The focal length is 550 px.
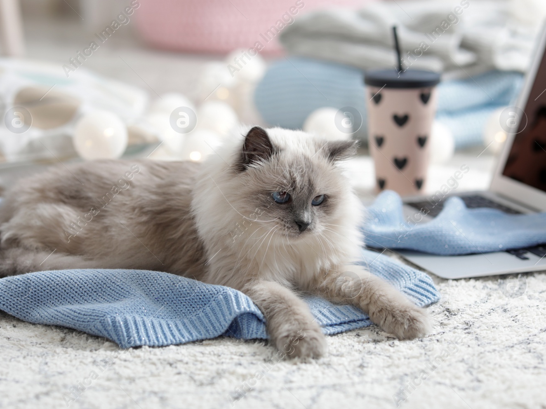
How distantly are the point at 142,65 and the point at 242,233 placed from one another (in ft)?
10.3

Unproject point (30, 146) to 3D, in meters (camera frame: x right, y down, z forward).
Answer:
(-0.89, -0.21, 2.01)

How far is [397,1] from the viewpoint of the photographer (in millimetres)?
3516

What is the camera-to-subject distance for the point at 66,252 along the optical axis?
54.9 inches

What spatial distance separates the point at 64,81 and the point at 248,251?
54.7 inches

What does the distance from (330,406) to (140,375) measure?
35cm

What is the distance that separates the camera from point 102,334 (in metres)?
1.12

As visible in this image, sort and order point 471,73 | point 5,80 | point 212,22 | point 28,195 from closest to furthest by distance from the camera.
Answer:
point 28,195
point 5,80
point 471,73
point 212,22

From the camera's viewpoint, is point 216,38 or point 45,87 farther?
point 216,38

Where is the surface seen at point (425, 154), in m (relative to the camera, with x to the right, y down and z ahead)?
(0.57, -0.19, 2.05)

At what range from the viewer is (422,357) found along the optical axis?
108cm

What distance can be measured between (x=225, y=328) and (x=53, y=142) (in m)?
1.28

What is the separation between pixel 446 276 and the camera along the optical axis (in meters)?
1.42

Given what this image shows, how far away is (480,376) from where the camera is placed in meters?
1.03

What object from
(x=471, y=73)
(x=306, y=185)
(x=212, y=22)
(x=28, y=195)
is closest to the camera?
(x=306, y=185)

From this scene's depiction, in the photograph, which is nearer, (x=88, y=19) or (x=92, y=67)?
(x=92, y=67)

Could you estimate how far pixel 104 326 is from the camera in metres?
1.11

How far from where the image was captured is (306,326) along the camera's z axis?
1098mm

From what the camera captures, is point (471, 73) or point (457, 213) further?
point (471, 73)

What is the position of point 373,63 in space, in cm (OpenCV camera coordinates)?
(46, -65, 252)

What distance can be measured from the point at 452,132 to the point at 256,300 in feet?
5.61

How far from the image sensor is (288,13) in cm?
389

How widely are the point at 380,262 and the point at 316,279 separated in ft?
0.68
